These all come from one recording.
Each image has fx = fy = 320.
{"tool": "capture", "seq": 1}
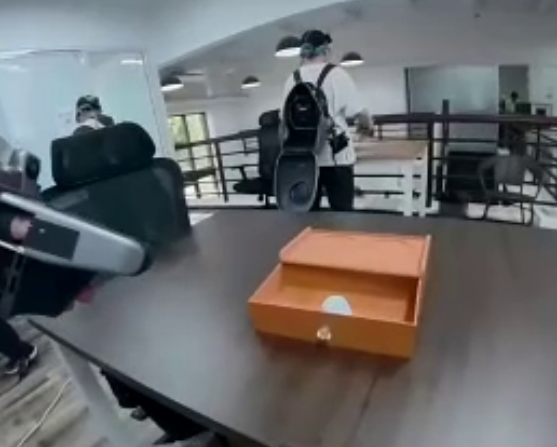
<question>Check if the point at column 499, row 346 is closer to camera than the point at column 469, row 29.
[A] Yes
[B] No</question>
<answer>A</answer>
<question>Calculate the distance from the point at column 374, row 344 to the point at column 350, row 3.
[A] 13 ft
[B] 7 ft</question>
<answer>A</answer>
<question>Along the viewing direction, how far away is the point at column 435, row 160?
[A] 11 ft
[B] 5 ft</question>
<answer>A</answer>
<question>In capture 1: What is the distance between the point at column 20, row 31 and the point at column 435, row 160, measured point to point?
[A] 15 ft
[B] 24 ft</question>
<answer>A</answer>
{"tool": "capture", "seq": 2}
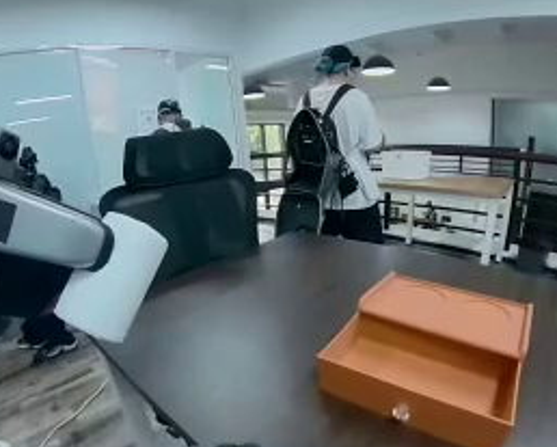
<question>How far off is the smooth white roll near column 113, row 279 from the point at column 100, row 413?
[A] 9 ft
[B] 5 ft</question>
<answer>B</answer>
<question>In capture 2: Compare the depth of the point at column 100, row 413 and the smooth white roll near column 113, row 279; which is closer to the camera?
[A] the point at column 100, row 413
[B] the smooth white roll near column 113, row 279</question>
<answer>B</answer>
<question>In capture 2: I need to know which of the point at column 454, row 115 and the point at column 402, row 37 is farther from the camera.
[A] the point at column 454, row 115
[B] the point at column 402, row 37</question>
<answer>A</answer>
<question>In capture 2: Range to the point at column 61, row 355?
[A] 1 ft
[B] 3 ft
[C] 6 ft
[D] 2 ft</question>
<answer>C</answer>
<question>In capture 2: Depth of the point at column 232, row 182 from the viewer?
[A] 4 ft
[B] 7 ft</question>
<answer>A</answer>
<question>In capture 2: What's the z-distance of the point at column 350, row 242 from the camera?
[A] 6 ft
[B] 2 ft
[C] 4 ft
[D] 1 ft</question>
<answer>C</answer>
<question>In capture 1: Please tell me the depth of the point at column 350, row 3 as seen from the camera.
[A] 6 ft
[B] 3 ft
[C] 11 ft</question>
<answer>C</answer>
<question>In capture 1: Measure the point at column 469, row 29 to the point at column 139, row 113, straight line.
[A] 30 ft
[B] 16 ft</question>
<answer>B</answer>
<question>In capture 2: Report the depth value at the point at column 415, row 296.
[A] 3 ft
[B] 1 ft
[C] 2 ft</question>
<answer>C</answer>
